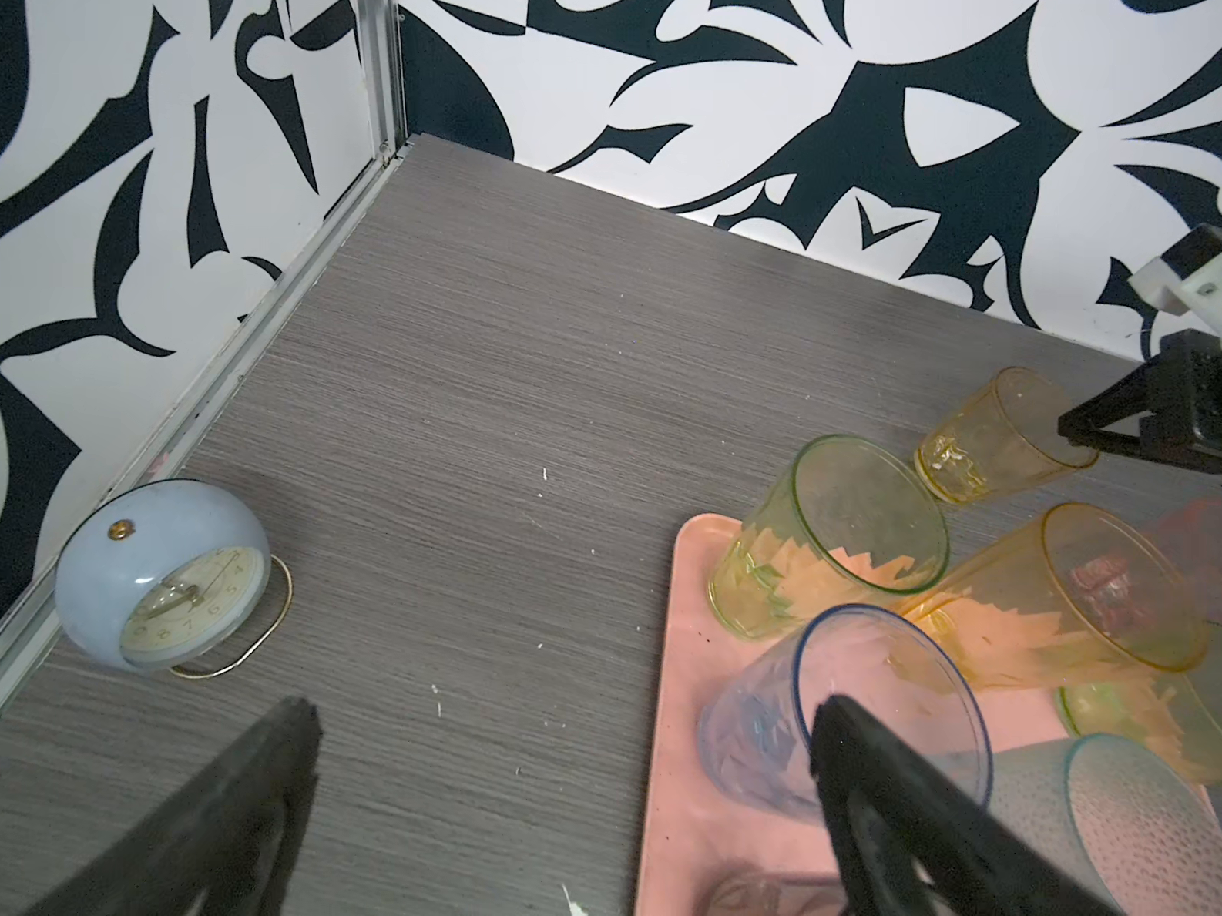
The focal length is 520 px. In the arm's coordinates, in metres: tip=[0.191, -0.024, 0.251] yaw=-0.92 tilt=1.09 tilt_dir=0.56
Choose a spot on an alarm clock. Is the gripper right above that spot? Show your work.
Alarm clock: pixel (164, 564)
Spot straight below the gripper: (478, 802)
Gap right in the picture ≈ -0.159 m
Gap up in the picture ≈ 0.083 m
Picture right, in the arm's axes = (cos(yaw), sin(yaw)) = (cos(-0.92), sin(-0.92)) = (0.606, -0.796)
Picture up, in the arm's axes = (-sin(yaw), cos(yaw)) = (0.796, 0.606)
Move = gap right × picture right + gap up × picture up = -0.159 × (0.606, -0.796) + 0.083 × (0.796, 0.606) = (-0.030, 0.177) m
New position = tip + move = (0.191, -0.024) + (-0.030, 0.177) = (0.161, 0.153) m
Length of the move = √((-0.030)² + 0.177²) = 0.180 m
Lined up (within 0.02 m)? 0.180 ≥ 0.02, so no
